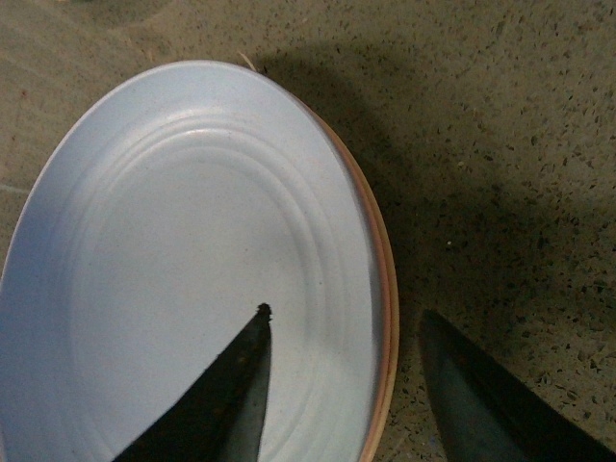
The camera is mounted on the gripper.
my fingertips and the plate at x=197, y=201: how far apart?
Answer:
~10.5 centimetres
